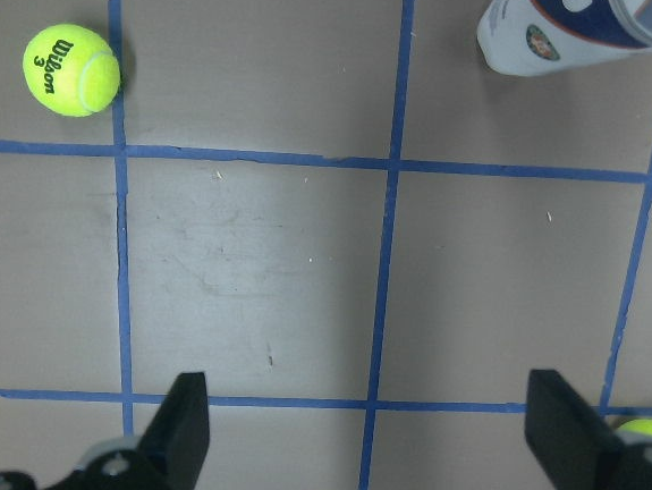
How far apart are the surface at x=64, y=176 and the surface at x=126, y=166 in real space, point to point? Around 55 millimetres.
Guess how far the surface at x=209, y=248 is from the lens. 482 millimetres from the camera.
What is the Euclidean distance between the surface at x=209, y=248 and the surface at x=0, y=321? Approximately 206 millimetres.
